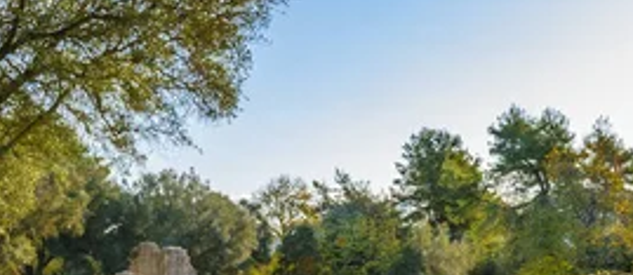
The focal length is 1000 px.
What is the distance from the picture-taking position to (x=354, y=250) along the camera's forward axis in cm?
4936

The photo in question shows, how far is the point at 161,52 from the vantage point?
16175 millimetres

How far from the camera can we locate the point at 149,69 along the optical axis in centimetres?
1720

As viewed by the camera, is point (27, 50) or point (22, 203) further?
point (22, 203)

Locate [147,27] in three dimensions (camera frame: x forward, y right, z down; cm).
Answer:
(1550, -265, -173)

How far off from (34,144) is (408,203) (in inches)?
1879

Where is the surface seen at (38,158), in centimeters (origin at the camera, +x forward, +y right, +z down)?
(1858, -528, 40)

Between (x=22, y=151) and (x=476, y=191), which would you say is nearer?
(x=22, y=151)

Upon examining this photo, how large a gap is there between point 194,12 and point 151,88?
197cm

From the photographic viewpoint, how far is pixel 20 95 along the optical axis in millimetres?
16871

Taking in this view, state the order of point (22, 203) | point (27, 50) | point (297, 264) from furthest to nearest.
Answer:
1. point (297, 264)
2. point (22, 203)
3. point (27, 50)

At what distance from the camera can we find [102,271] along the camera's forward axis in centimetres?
5041

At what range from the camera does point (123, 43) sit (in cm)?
1645

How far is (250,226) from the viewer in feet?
186

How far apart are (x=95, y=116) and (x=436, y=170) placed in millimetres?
45781

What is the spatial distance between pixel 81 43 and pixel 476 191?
47.2 metres

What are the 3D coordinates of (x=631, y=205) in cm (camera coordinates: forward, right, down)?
(3386, 1035, 228)

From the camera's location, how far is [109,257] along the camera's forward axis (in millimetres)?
52013

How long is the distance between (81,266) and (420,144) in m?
24.2

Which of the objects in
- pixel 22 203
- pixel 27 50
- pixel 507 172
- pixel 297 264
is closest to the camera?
pixel 27 50

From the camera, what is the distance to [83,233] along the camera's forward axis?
5039 cm

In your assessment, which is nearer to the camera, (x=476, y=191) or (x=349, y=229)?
(x=349, y=229)

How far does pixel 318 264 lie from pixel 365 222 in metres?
3.56
